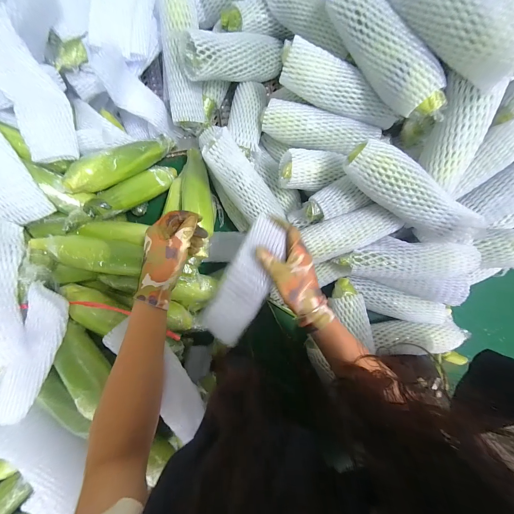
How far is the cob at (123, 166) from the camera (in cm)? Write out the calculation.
Edge pixels: (63, 184), (170, 145)
Real size ≈ 21.5 cm
Apparent size = √((170 − 63)² + (184 − 145)²) = 114 px
Focal length ≈ 240 px
Distance = focal length × real size / apparent size = 240 × 21.5 / 114 = 45.3 cm
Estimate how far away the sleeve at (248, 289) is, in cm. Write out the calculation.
Edge pixels: (278, 225), (214, 337)
Real size ≈ 20.6 cm
Apparent size = √((278 − 214)² + (337 − 225)²) = 129 px
Distance = focal length × real size / apparent size = 240 × 20.6 / 129 = 38.3 cm
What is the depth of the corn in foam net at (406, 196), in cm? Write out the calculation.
Edge pixels: (356, 147), (468, 240)
Real size ≈ 22.0 cm
Apparent size = √((468 − 356)² + (240 − 147)²) = 146 px
Distance = focal length × real size / apparent size = 240 × 22.0 / 146 = 36.2 cm
